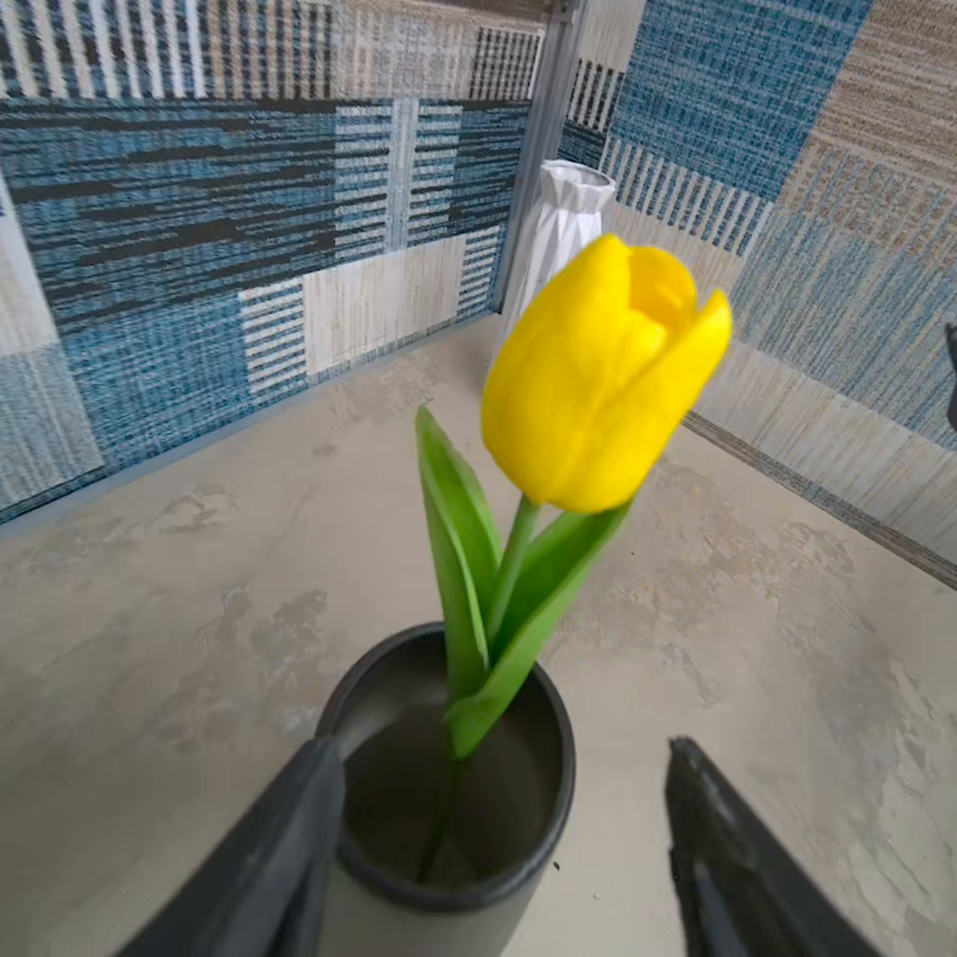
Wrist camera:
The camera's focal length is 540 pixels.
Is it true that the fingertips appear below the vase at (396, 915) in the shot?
no
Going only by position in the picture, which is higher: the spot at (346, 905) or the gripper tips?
the gripper tips
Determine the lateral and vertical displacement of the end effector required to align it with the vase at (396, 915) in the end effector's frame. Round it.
left by 1 inch and down by 2 inches
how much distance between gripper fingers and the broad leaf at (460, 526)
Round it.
about 2 inches
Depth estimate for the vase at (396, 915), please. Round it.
about 5 inches
